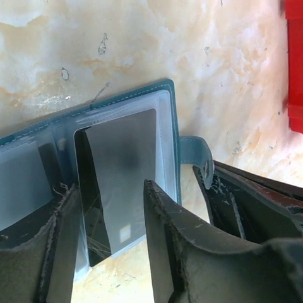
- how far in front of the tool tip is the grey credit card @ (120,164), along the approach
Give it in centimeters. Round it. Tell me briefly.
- 1 centimeter in the pointing direction.
